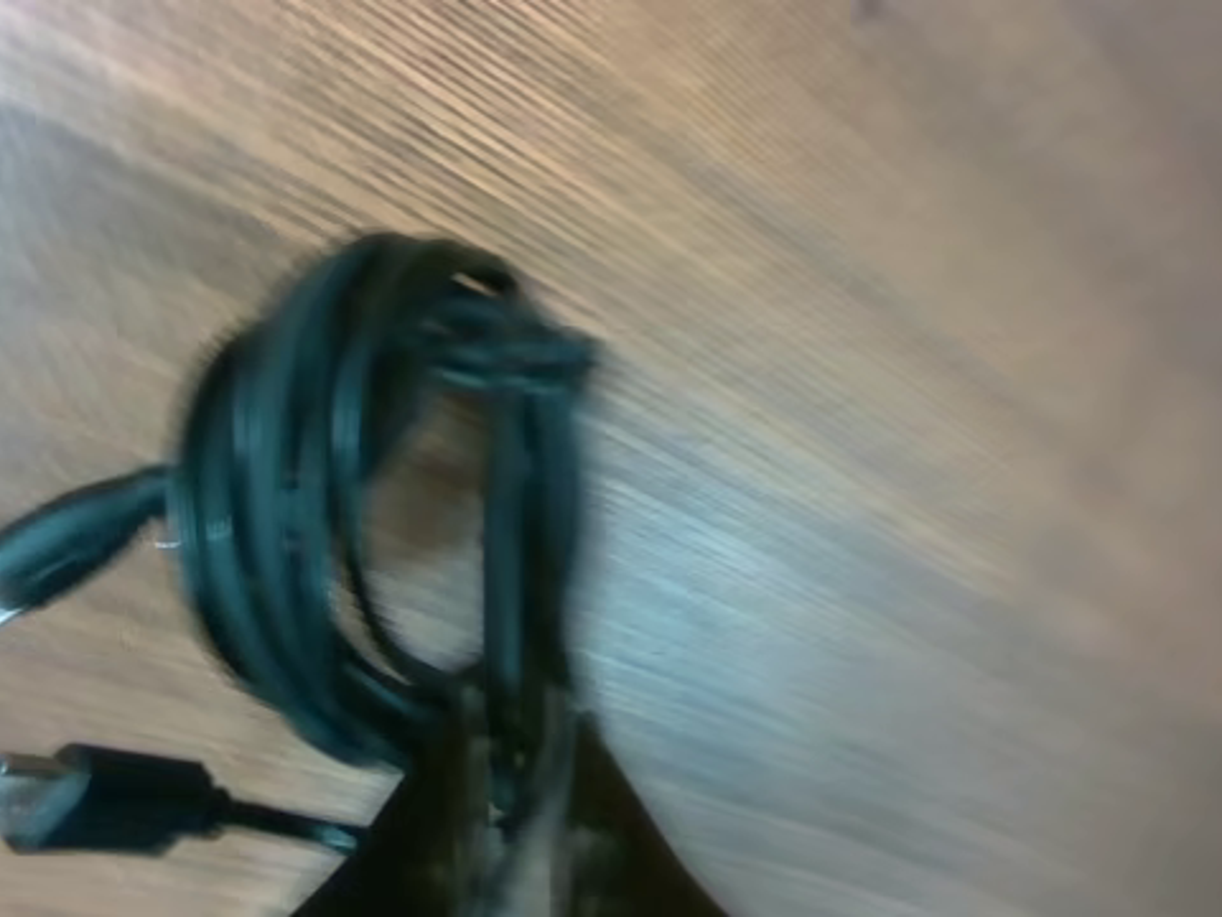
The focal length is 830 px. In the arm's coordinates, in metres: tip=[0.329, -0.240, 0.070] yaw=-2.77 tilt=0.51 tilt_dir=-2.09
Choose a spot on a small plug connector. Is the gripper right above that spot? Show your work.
Small plug connector: pixel (47, 551)
Where the gripper would land: (365, 578)
Offset right in the image ≈ -0.056 m
Offset up in the image ≈ 0.011 m
Image right, in the arm's axes = (cos(yaw), sin(yaw)) = (cos(-2.77), sin(-2.77)) = (-0.932, -0.363)
Image up, in the arm's axes = (-sin(yaw), cos(yaw)) = (0.363, -0.932)
Move = offset right × image right + offset up × image up = -0.056 × (-0.932, -0.363) + 0.011 × (0.363, -0.932) = (0.056, 0.010) m
Goal = tip + move = (0.329, -0.240) + (0.056, 0.010) = (0.385, -0.230) m
Distance to move = √(0.056² + 0.010²) = 0.057 m
Lined up (within 0.02 m)? 0.057 ≥ 0.02, so no
